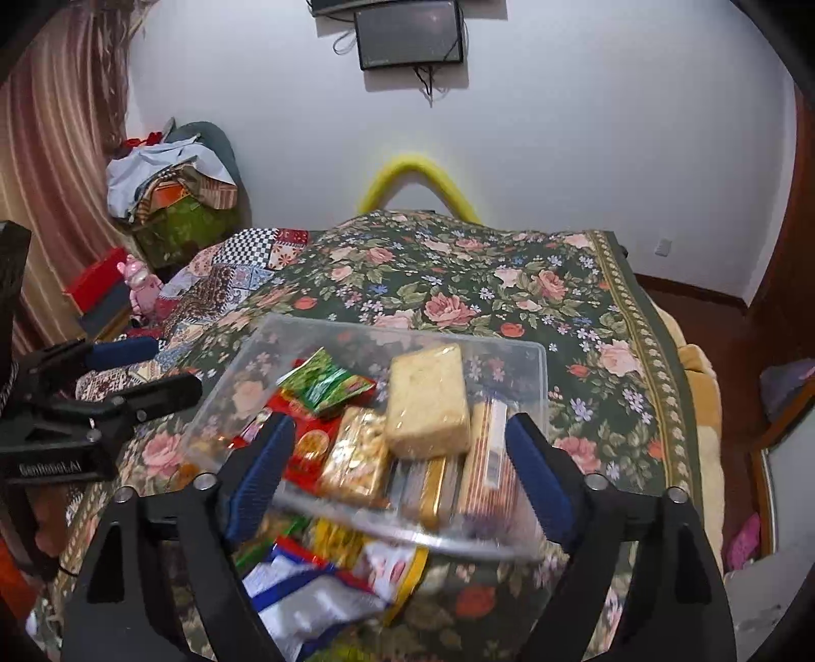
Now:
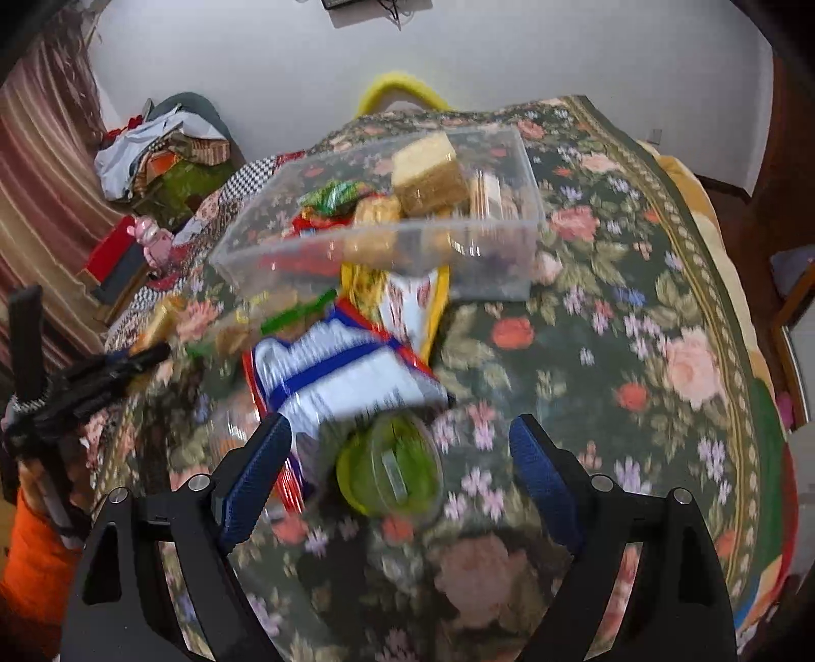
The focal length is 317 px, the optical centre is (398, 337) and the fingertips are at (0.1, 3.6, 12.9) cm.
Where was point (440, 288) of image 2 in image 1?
[415, 567]
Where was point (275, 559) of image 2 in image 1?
out of view
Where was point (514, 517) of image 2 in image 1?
out of view
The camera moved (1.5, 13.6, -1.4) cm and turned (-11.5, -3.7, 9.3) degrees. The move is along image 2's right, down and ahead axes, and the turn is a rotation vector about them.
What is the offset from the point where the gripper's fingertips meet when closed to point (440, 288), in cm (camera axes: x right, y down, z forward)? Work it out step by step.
Match in image 1: (415, 567)
Lens distortion: too large to triangulate
Estimated depth ≈ 19.5 cm
Right of the camera = (x - centre x) × depth / focal length = (440 - 398) × 19.5 / 317 = 2.6 cm
Down from the camera = (y - centre y) × depth / focal length = (288 - 337) × 19.5 / 317 = -3.0 cm
Offset = (right, down, depth) - fingertips = (2.6, -3.0, 19.5) - (0.1, 3.6, 12.9) = (2.5, -6.6, 6.6) cm
If I closed now, would that point be between the fingertips? no
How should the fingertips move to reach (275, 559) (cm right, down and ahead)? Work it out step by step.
Match in image 1: out of view, so can't triangulate
Estimated depth ≈ 13.4 cm
Right of the camera ≈ -6.8 cm
Down from the camera ≈ 12.3 cm
Offset = (right, down, depth) - fingertips = (-6.8, 12.3, 13.4) - (0.1, 3.6, 12.9) = (-6.9, 8.7, 0.5) cm
If I closed now, would that point be between the fingertips? no
